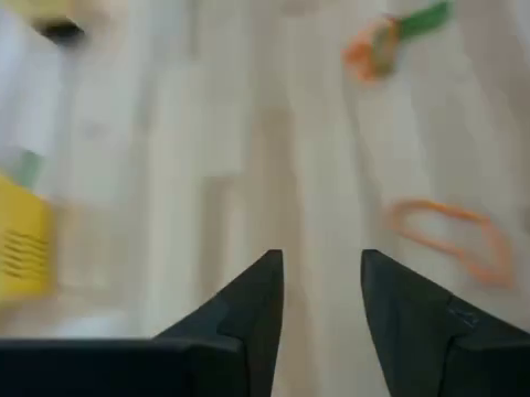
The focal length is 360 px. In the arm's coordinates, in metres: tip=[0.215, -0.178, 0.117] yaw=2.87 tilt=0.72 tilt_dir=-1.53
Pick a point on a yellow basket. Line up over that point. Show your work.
Yellow basket: pixel (6, 257)
Where the gripper would land: (360, 295)
Gap right in the picture ≈ -0.271 m
Gap up in the picture ≈ 0.033 m
Picture right, in the arm's axes = (cos(yaw), sin(yaw)) = (cos(2.87), sin(2.87)) = (-0.963, 0.268)
Picture up, in the arm's axes = (-sin(yaw), cos(yaw)) = (-0.268, -0.963)
Move = gap right · picture right + gap up · picture up = -0.271 · (-0.963, 0.268) + 0.033 · (-0.268, -0.963) = (0.252, -0.104) m
Target = tip + move = (0.215, -0.178) + (0.252, -0.104) = (0.467, -0.282) m
Distance to move = √(0.252² + (-0.104)²) = 0.273 m
Lined up to begin with (within 0.02 m)? 0.273 ≥ 0.02, so no
